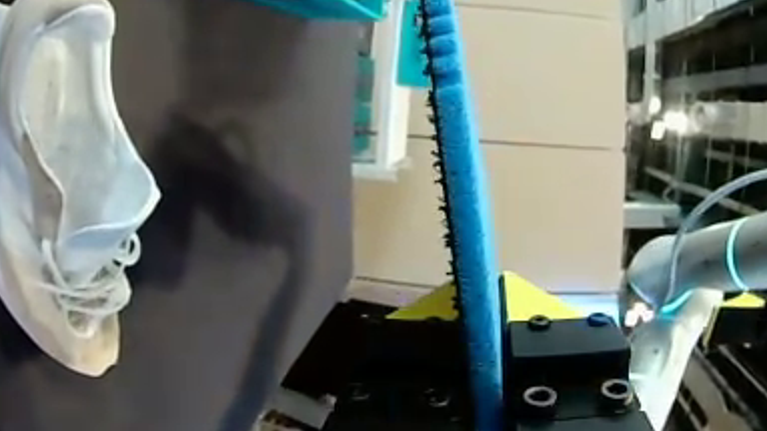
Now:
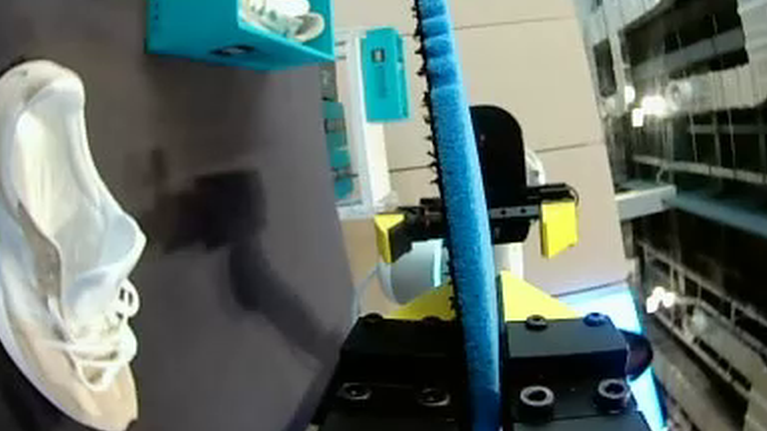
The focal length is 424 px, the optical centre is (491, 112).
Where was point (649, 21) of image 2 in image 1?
[688, 36]
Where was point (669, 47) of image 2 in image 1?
[703, 67]
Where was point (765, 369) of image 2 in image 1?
[725, 409]
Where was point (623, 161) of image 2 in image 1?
[635, 170]
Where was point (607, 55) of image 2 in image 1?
[641, 61]
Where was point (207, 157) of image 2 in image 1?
[233, 98]
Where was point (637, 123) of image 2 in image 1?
[657, 135]
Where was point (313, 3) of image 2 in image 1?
out of view
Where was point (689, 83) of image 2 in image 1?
[716, 107]
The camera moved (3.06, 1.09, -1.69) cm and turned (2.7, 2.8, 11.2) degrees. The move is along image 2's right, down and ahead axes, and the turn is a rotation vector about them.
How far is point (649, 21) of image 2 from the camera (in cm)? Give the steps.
Same point in image 1: (688, 36)
Lens distortion: too large to triangulate
Estimated depth ≈ 741.1 cm
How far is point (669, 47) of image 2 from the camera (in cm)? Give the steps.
Same point in image 1: (703, 67)
Lens distortion: too large to triangulate
Estimated depth ≈ 696.5 cm
